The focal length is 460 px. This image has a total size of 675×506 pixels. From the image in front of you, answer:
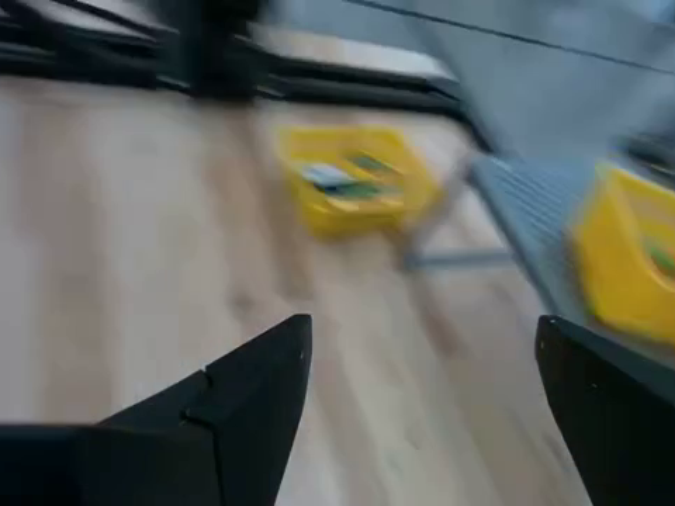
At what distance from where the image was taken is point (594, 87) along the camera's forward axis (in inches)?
134.82

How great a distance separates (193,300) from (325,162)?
21.6cm

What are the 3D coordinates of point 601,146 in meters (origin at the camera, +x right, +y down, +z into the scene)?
(1.718, -0.692, 2.813)

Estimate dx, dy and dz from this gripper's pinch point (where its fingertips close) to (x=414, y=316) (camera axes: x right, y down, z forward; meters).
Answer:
(0.055, 0.045, 0.342)

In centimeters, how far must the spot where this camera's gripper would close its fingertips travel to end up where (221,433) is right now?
5.8

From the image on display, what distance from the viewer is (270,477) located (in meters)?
0.081

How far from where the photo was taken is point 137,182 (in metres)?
0.445

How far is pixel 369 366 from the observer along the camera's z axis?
40.0 centimetres

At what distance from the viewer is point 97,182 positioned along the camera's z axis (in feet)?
1.415

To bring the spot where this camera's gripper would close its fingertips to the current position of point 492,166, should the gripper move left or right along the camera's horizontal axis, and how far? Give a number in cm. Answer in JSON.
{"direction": "right", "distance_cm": 10.9}

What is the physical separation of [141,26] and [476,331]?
51.1 centimetres

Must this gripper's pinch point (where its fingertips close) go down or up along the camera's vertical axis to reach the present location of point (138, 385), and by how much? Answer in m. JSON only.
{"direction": "down", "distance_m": 0.075}

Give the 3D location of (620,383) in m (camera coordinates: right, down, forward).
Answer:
(0.046, 0.021, 0.069)

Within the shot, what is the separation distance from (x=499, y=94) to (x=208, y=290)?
2809 mm

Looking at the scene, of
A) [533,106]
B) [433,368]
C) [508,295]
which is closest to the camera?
[433,368]

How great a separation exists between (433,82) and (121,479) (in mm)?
767

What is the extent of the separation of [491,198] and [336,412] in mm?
208

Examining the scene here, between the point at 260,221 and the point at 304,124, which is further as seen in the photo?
the point at 304,124

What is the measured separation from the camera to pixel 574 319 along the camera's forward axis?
283 millimetres

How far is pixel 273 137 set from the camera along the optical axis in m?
0.546

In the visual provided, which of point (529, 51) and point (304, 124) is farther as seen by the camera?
point (529, 51)

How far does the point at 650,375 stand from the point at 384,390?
33.7cm

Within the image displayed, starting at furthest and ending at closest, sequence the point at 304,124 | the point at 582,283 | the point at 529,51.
the point at 529,51
the point at 304,124
the point at 582,283

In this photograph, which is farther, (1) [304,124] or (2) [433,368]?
(1) [304,124]

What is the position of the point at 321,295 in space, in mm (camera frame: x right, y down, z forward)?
(-14, 40, 431)

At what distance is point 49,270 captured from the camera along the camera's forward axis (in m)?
0.368

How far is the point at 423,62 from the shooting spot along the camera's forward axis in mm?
783
